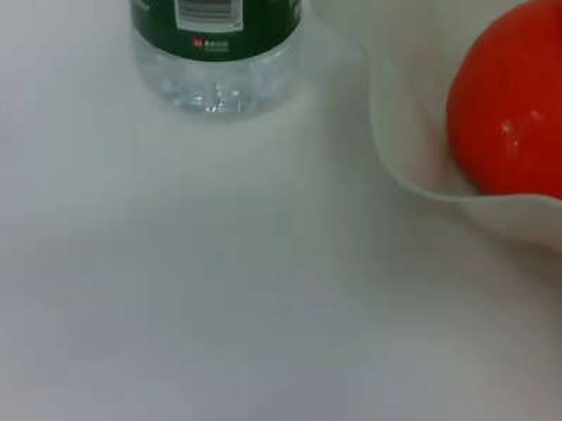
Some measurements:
please estimate depth for the point at <265, 397>
I need it in millimeters. Leave out the unit.
230

Checking: how far is the point at <559, 286> from my camera right now? I need it in millimeters. Leave out the unit.
256

Compute the depth of the point at <318, 417> in camera coordinates. I need it in millimeters. Leave out the unit.
227

Measure the point at <265, 397> to the point at <226, 72>, straight line. I need it in millimeters. Leave out the unit.
108

What is the distance between the point at <318, 417> and the point at <475, 341>, measured point to point? I need it in millimeters. Leave out the unit.
51

Tell me the distance between the camera and the point at <226, 72>. I need it in millimeters. Leave out the unit.
279

Give me the range from the camera to the point at <508, 298>. I need it in millimeters. Leave out the unit.
253

Camera-to-point at <108, 277> range? I need it in millimeters. Leave out the unit.
255

